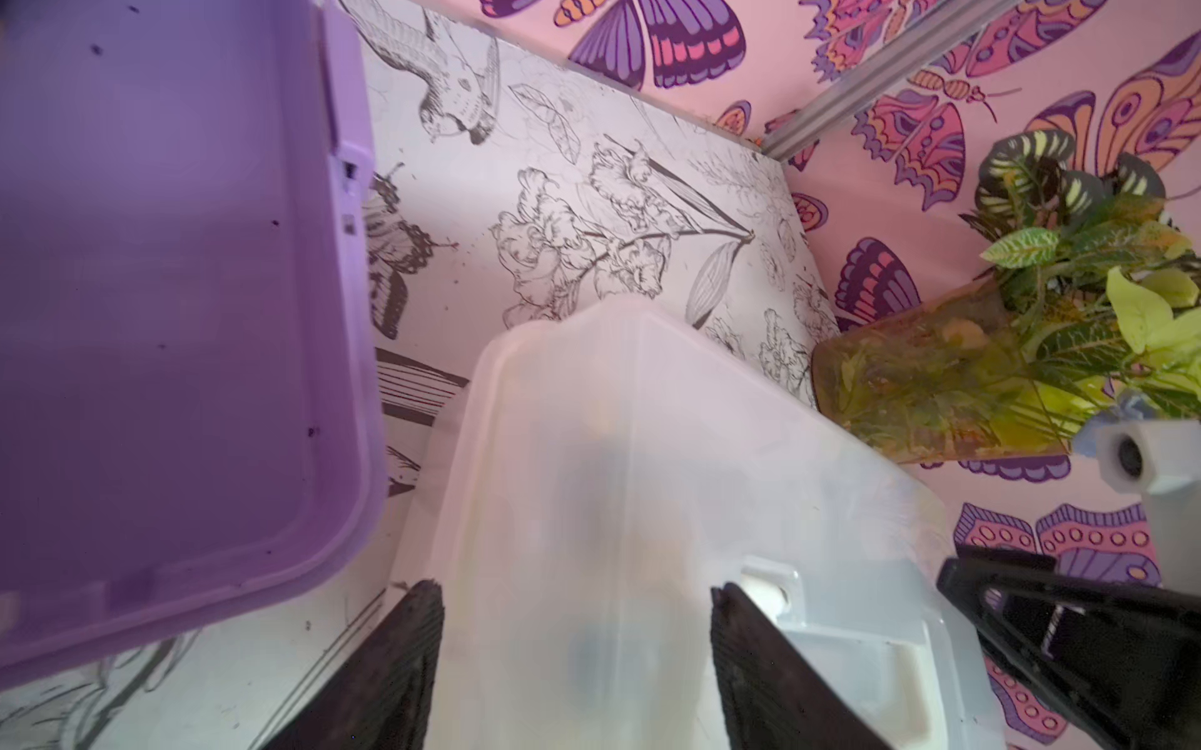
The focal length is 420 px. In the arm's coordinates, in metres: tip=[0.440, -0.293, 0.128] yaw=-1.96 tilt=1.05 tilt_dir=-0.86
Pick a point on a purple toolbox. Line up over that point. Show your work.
Purple toolbox: at (162, 292)
Spot straight below the gripper: (416, 587)
Error right in the picture ≈ -0.107 m
Error up in the picture ≈ 0.095 m
Picture right, in the arm's axes = (cos(yaw), sin(yaw)) = (cos(-1.96), sin(-1.96)) = (-0.379, -0.925)
Picture up, in the arm's axes = (-sin(yaw), cos(yaw)) = (0.925, -0.379)
Move = error right × picture right + error up × picture up = -0.107 × (-0.379, -0.925) + 0.095 × (0.925, -0.379) = (0.128, 0.063) m
Target = tip + move = (0.440, -0.293) + (0.128, 0.063) = (0.568, -0.230) m
Distance to move = √(0.128² + 0.063²) = 0.143 m
Lined up already (within 0.02 m)? 0.143 ≥ 0.02, so no
